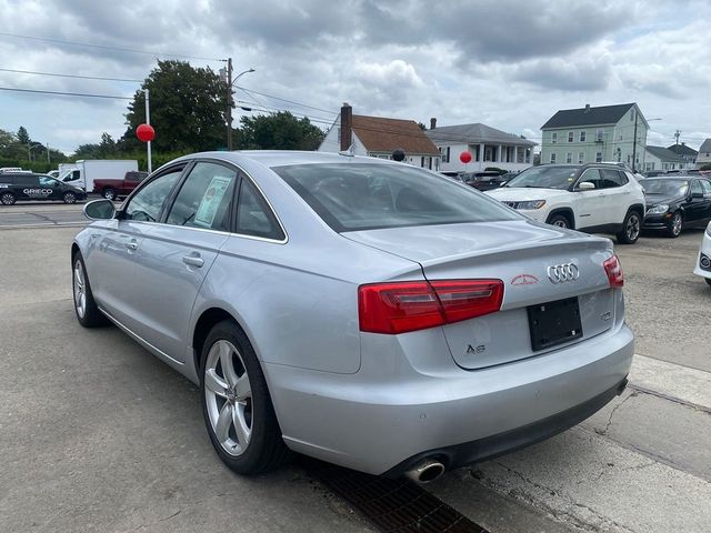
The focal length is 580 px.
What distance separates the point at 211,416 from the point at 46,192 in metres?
31.7

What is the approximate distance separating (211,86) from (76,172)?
27328 mm

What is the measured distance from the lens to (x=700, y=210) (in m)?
14.2

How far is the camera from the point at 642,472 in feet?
9.55

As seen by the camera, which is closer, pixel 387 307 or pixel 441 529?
pixel 387 307

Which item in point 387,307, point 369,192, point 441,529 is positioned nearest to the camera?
point 387,307

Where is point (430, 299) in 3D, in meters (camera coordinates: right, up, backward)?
(0.28, -0.12, -2.13)

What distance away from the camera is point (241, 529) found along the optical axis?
245cm

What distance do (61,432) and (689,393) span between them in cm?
401

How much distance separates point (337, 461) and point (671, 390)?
9.13 ft

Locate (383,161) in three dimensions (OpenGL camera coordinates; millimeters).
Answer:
(183, 679, -3723)

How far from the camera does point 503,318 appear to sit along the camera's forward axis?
2.30 meters

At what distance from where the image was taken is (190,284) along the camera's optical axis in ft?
10.2

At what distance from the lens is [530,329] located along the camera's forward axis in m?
2.37

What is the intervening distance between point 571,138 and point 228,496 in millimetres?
78137

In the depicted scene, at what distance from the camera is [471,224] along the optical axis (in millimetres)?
2887

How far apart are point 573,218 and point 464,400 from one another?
915 cm

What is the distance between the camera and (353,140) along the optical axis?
2105 inches

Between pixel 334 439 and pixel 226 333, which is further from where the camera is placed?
pixel 226 333

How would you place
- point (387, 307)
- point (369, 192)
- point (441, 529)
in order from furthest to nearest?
point (369, 192) > point (441, 529) > point (387, 307)

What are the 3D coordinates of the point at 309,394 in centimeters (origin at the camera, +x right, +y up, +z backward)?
(-19, -52, -232)

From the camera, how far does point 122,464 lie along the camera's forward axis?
9.71 ft

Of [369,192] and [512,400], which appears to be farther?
[369,192]
